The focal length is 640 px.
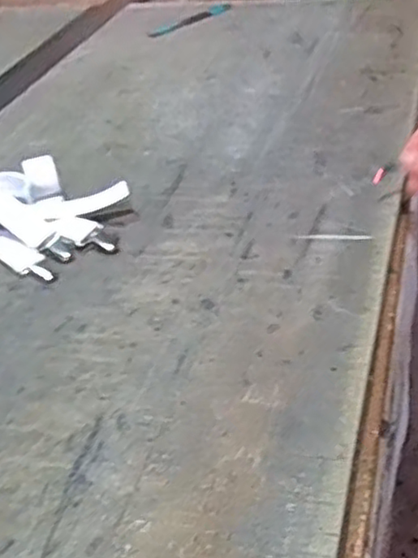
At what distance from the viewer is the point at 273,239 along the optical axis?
0.547m

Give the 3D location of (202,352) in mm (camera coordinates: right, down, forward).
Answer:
(-4, 52, 440)

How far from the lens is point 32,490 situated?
0.366 meters

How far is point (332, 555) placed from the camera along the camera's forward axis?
0.295 metres

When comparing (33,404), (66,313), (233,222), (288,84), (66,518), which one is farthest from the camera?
(288,84)

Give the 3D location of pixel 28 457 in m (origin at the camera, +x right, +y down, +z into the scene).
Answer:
(-0.108, 0.109, 0.388)

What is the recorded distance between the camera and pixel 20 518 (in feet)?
1.150

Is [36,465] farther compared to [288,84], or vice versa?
[288,84]

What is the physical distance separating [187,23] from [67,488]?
872 millimetres

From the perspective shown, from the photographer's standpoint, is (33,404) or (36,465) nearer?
(36,465)

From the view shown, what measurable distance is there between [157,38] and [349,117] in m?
0.435

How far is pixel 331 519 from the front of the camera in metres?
0.313

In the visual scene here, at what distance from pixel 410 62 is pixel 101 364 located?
597 mm

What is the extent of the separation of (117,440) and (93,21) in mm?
952

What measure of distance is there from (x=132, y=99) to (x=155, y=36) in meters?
0.248

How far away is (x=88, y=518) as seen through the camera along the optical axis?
0.341m

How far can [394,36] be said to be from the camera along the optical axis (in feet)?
2.992

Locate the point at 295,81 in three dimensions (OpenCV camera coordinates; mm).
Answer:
(109, -238, 824)

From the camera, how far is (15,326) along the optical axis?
50.5 cm

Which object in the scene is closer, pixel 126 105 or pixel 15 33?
pixel 126 105

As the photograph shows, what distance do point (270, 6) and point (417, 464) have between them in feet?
2.956

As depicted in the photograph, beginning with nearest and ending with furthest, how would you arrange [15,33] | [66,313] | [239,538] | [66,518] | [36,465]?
[239,538] < [66,518] < [36,465] < [66,313] < [15,33]

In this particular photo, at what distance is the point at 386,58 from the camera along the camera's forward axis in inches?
33.43
